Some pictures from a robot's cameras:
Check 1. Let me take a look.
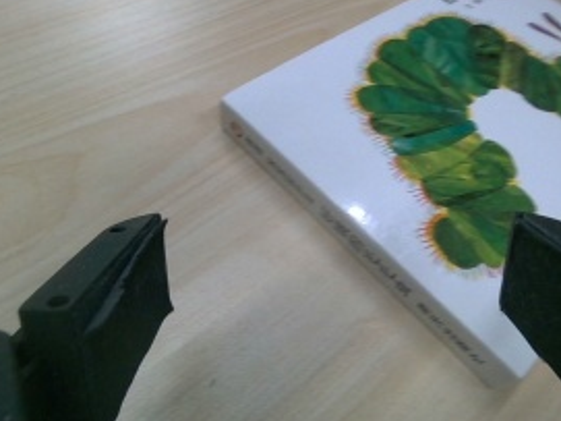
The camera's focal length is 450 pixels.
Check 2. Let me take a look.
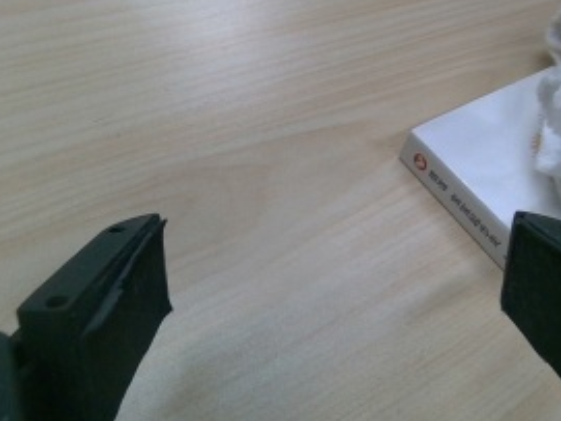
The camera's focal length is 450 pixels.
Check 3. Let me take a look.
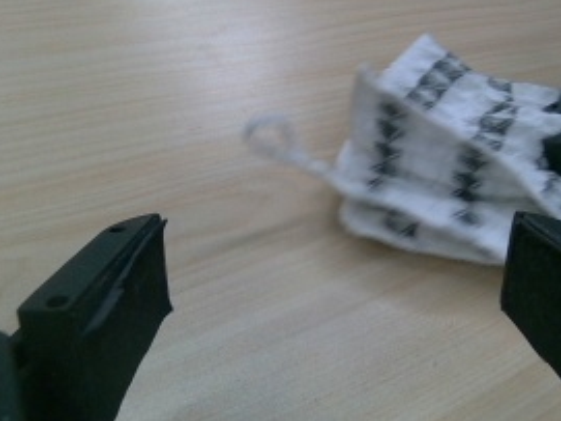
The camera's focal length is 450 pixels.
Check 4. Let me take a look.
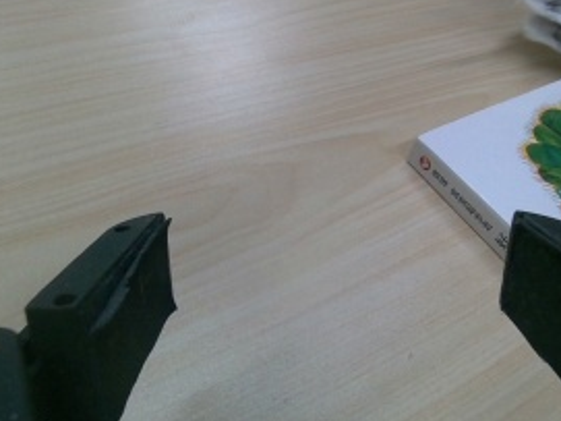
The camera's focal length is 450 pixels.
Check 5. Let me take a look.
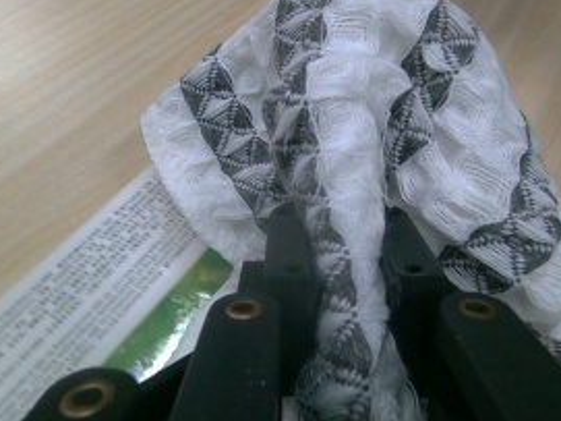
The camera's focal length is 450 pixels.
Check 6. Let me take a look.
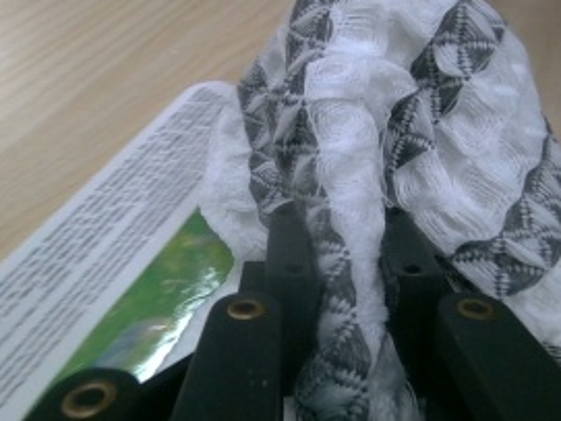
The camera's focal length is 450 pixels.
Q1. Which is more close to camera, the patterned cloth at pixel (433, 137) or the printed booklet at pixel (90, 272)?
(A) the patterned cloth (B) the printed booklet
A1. (A)

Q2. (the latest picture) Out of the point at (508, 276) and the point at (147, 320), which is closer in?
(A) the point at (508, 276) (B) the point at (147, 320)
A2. (A)

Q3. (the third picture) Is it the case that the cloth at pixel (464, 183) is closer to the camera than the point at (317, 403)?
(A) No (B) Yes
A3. (A)

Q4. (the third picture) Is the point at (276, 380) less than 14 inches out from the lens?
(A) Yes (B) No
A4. (A)

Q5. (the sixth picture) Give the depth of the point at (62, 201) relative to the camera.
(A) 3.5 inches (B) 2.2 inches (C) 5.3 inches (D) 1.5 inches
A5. (C)

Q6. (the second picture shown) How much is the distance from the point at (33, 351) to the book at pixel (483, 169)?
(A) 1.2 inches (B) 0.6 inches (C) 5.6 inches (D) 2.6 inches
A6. (C)

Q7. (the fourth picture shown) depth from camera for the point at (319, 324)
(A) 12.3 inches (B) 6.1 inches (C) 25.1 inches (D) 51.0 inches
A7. (B)

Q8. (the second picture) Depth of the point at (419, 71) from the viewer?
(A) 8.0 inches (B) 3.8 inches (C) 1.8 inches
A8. (A)

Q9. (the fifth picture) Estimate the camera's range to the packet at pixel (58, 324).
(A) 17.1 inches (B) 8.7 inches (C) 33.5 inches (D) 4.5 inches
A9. (D)

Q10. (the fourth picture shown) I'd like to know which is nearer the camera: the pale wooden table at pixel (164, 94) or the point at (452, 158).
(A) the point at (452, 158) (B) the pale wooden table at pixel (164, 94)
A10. (A)

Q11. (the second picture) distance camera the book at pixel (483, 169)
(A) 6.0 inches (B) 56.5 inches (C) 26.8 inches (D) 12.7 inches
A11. (A)

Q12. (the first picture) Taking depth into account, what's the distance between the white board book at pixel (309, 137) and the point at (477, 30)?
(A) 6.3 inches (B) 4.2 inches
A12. (B)

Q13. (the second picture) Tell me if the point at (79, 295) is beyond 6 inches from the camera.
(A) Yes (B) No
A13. (B)

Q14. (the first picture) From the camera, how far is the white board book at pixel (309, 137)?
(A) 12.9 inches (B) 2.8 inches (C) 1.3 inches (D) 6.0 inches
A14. (D)

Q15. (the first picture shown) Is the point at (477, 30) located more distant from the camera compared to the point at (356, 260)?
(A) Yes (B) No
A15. (A)

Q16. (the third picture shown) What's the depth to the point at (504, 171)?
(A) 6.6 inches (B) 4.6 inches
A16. (A)

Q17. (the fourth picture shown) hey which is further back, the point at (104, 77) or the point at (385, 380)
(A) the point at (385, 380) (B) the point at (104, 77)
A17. (B)

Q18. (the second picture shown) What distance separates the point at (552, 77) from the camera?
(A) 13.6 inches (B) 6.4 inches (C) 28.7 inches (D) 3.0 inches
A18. (B)

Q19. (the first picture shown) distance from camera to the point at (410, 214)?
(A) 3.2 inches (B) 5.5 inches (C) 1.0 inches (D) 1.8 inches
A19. (B)

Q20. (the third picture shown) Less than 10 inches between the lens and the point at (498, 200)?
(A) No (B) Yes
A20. (B)

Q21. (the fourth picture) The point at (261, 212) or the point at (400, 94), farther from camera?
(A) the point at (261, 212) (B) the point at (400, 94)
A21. (B)

